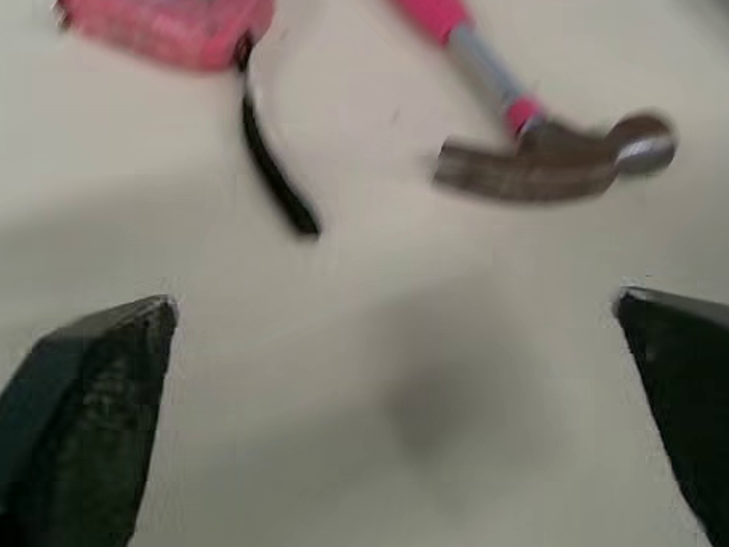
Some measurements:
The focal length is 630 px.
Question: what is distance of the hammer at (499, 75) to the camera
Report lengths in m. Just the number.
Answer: 0.190

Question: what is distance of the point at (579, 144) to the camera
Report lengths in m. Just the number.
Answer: 0.173

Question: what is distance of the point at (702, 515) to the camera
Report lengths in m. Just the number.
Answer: 0.082

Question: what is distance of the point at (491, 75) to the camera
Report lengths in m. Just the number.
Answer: 0.190

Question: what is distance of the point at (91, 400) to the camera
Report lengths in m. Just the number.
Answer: 0.069

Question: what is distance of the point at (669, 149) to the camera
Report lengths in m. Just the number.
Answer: 0.183

